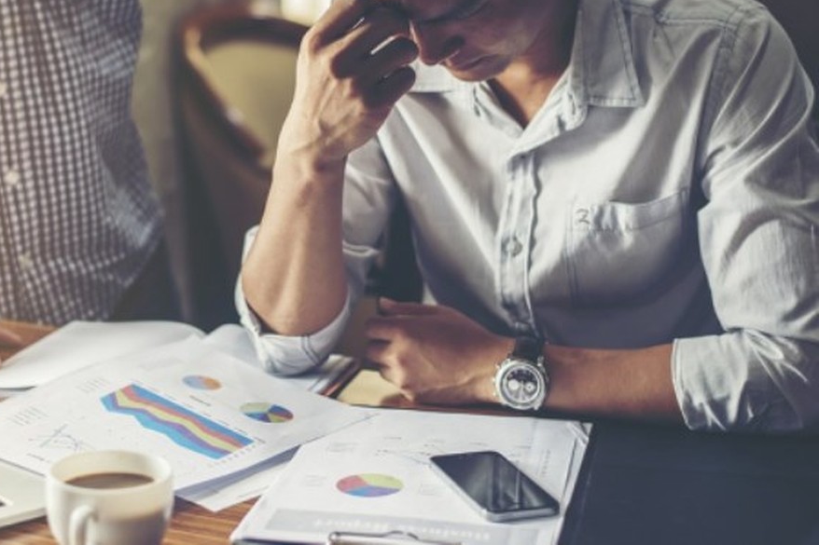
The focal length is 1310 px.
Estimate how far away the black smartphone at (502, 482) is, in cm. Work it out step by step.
Edges: (429, 459), (559, 513)
Real span parallel to the image plane ~ 12.4 cm
Span in pixels = sqrt((559 - 429)**2 + (513 - 459)**2) = 141 px
Depth = focal length * real span / span in pixels = 1310 * 12.4 / 141 = 115.2 cm
